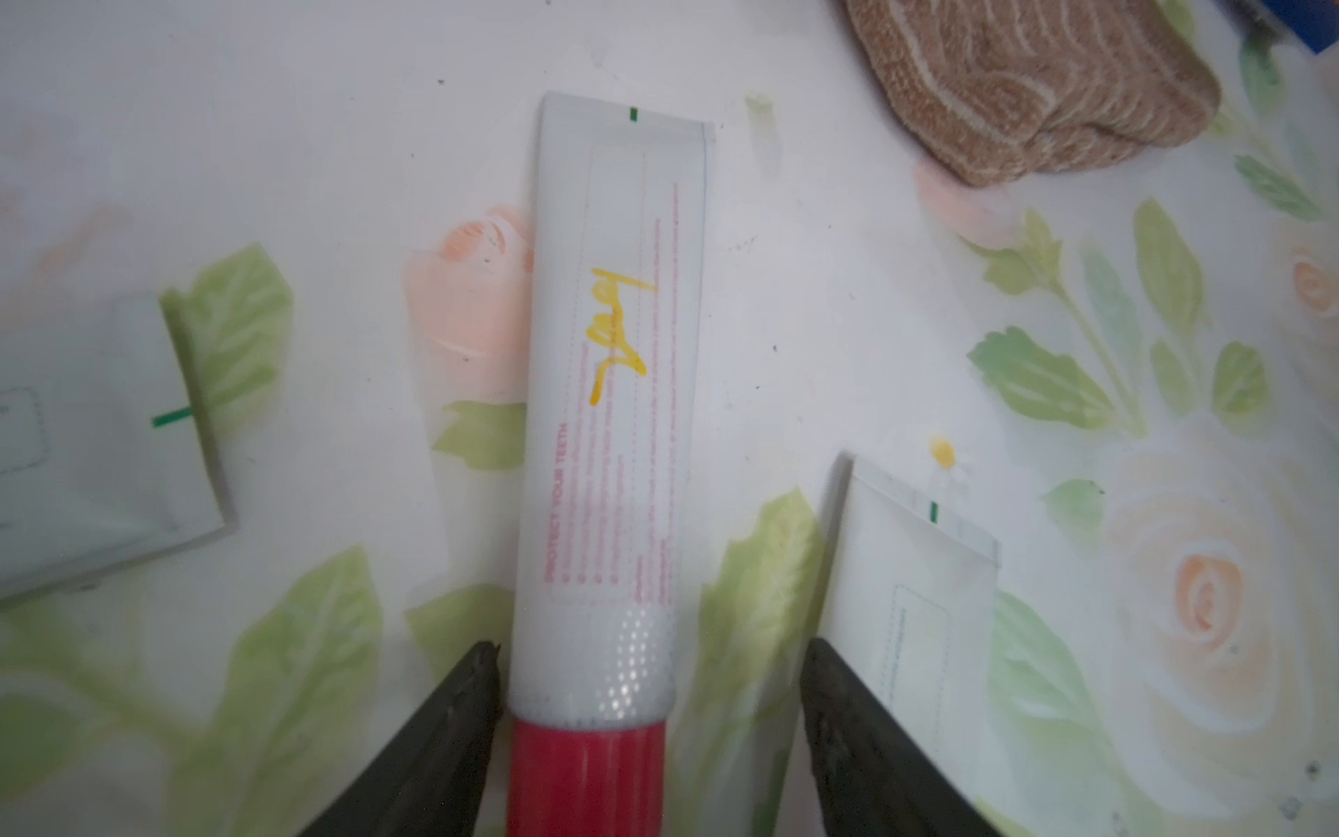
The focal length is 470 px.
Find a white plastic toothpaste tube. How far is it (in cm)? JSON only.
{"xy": [625, 161], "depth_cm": 12.1}
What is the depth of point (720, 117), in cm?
14.1
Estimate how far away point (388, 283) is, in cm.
11.0
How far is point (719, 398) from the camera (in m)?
0.120
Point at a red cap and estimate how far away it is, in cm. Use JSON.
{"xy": [588, 780], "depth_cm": 7.9}
